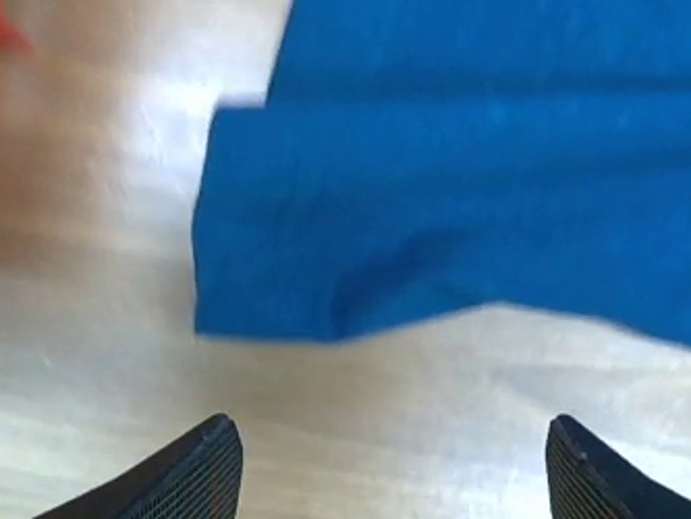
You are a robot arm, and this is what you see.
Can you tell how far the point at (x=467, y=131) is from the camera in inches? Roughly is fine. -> 8
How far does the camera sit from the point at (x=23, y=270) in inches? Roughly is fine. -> 8
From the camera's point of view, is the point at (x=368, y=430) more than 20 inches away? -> no
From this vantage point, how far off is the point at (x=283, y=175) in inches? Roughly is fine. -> 8
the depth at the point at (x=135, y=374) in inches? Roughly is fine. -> 8
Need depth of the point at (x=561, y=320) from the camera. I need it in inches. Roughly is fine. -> 8
